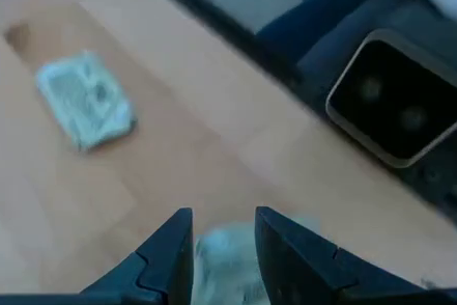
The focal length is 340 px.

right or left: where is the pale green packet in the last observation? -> left
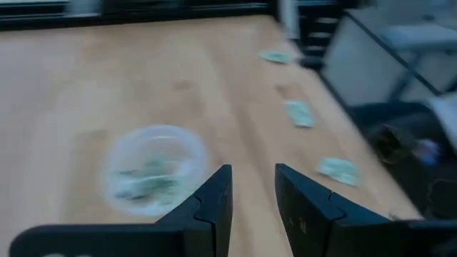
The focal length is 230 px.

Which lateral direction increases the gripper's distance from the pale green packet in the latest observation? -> left
